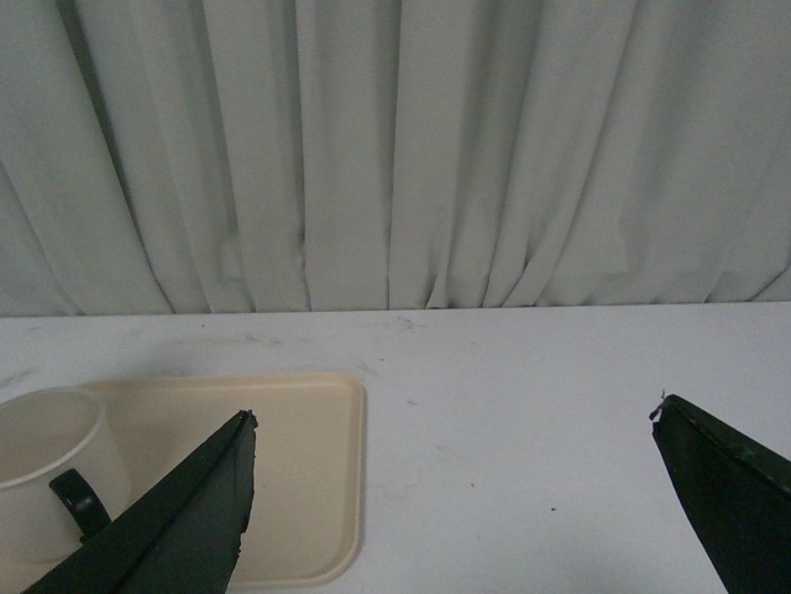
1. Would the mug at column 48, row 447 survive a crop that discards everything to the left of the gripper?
No
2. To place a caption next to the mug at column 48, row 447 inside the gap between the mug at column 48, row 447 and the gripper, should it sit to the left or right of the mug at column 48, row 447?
Right
